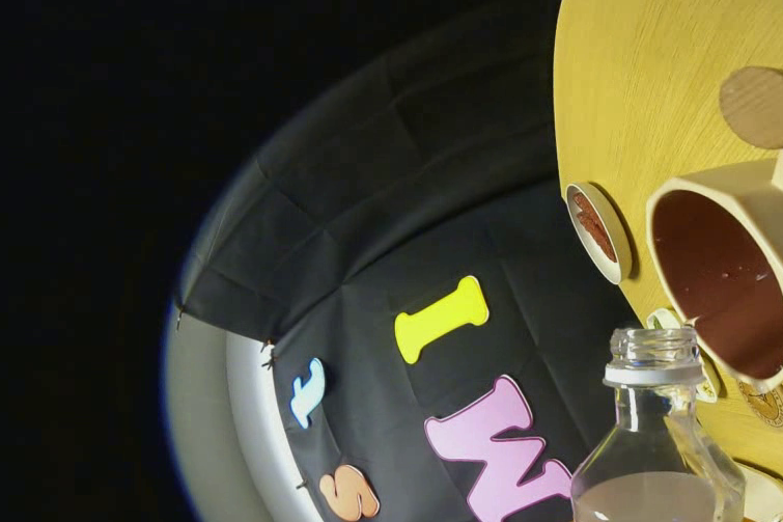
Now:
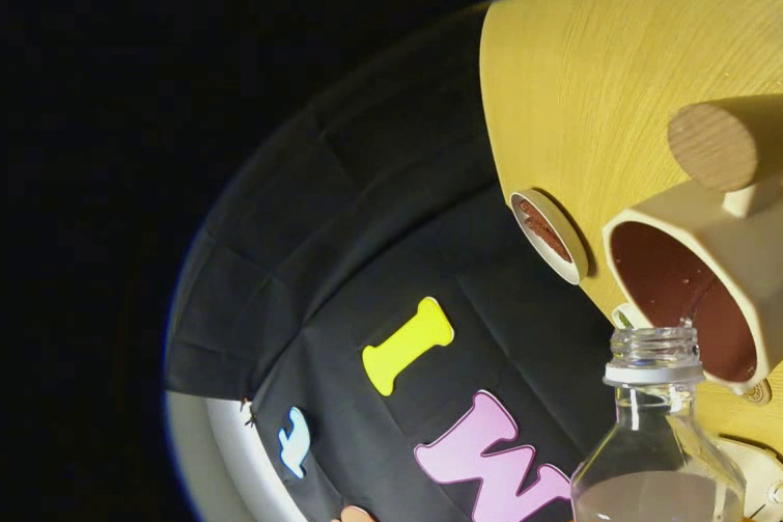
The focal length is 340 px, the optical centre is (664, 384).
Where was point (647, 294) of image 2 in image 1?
[682, 278]
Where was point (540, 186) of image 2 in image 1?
[597, 181]
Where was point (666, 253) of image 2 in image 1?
[709, 240]
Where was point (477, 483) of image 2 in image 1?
[480, 465]
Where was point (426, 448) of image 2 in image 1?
[438, 422]
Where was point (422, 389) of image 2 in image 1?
[447, 364]
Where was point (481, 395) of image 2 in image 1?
[503, 380]
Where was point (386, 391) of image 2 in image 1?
[410, 359]
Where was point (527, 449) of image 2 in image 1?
[538, 441]
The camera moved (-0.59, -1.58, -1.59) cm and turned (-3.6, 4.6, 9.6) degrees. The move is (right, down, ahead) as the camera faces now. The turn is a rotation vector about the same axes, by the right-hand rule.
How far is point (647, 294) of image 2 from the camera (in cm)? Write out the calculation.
Match in image 1: (682, 278)
Lens distortion: too large to triangulate
Estimated depth ≈ 18.3 cm
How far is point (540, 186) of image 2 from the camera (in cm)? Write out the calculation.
Match in image 1: (597, 181)
Lens distortion: too large to triangulate
Estimated depth ≈ 44.8 cm
